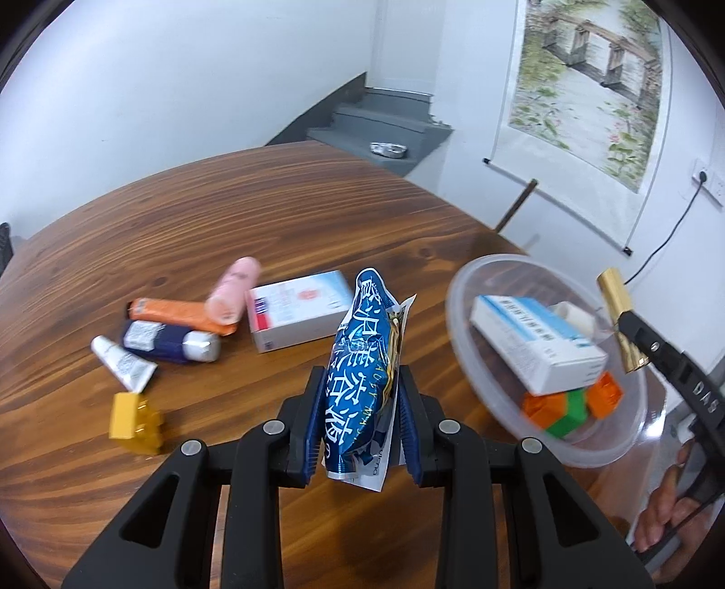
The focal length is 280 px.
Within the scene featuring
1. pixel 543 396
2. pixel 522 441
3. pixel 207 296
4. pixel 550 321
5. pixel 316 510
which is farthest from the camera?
pixel 207 296

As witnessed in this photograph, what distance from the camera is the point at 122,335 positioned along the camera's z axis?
164 millimetres

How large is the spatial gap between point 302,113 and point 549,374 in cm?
203.7

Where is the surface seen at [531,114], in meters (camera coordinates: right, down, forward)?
(0.735, -0.795, 0.789)

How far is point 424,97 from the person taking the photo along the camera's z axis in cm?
127.0

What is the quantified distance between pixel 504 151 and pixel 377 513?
1.36 m

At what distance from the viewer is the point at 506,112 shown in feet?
2.91

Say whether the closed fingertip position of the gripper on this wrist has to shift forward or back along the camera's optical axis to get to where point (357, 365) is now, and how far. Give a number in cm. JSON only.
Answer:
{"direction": "back", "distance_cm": 3.3}

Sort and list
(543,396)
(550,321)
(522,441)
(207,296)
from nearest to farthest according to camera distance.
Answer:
(522,441) < (543,396) < (550,321) < (207,296)

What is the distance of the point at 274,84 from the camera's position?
1318mm

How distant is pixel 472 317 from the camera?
226 millimetres

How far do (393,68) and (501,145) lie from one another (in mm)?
1033

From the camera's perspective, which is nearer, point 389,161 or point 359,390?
point 359,390

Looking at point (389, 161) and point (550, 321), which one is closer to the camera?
point (550, 321)

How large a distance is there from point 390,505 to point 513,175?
4.321 feet

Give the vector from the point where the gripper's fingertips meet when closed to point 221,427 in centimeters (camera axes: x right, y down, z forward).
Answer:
(-8.5, 4.4, 1.9)

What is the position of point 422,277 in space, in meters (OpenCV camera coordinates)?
(0.067, -0.027, 0.276)

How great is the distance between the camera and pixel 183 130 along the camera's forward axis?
1.21 m

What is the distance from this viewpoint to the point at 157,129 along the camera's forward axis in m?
1.09

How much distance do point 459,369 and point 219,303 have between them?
18.4cm

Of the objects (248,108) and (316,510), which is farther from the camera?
(248,108)

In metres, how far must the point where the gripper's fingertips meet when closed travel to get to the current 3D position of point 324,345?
0.08

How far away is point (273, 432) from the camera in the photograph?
74 mm

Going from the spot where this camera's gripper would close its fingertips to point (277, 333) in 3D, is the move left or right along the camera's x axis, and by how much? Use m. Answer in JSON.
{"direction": "left", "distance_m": 0.055}

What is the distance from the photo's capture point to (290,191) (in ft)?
1.35

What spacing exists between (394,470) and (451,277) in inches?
7.90

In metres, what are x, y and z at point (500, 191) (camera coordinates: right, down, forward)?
(0.677, -0.527, 1.103)
